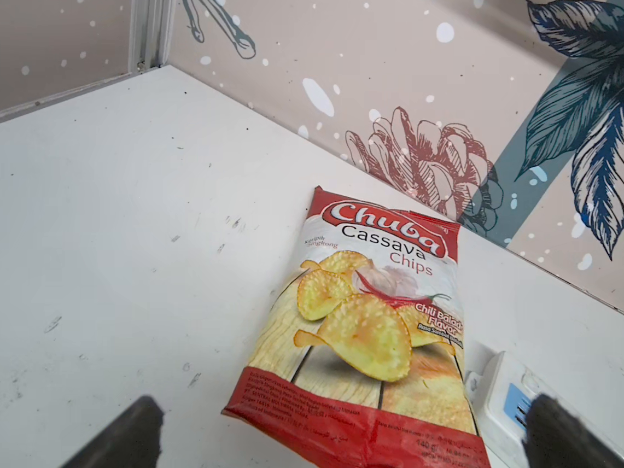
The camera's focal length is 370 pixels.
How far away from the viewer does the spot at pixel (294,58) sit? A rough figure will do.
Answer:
21 inches.
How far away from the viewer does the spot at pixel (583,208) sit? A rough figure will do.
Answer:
20 inches.
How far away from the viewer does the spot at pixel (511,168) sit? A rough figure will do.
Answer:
20 inches.
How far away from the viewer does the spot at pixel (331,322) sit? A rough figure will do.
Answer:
11 inches.
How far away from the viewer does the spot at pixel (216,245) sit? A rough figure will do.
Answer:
14 inches.
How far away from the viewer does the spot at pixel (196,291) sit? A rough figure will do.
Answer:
12 inches.
